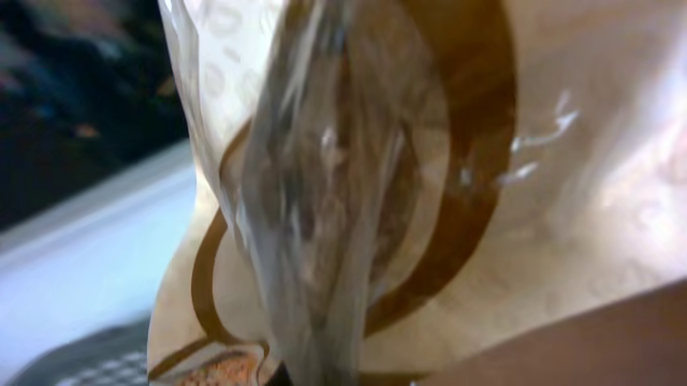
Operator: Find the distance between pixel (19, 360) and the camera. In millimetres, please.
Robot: Maybe 584 mm.
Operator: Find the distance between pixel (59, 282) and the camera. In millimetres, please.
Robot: Maybe 475 mm.
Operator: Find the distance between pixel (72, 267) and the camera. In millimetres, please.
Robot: Maybe 459 mm.
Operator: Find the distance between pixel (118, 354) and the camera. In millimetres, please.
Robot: Maybe 413 mm.
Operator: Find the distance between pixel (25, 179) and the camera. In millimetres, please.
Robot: Maybe 419 mm.
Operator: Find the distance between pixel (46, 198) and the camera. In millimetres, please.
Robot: Maybe 433 mm.
